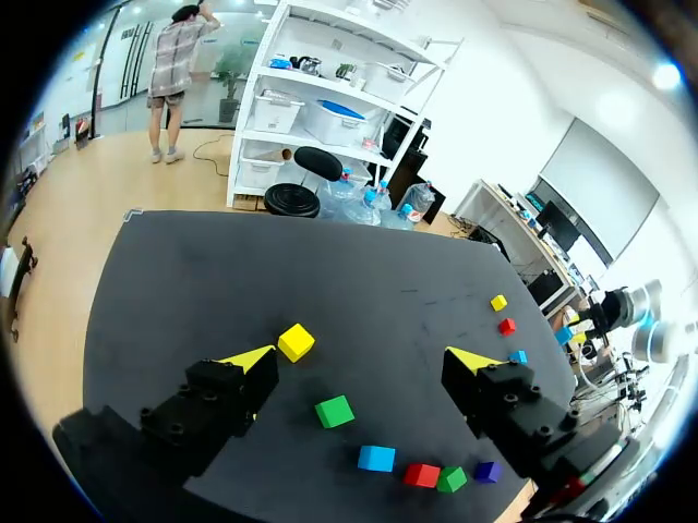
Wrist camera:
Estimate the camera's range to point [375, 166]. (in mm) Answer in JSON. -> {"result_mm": 1879}
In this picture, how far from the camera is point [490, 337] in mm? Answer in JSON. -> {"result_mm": 438}
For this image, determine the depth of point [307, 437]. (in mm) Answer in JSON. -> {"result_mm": 197}
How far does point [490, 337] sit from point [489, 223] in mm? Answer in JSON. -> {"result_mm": 3357}
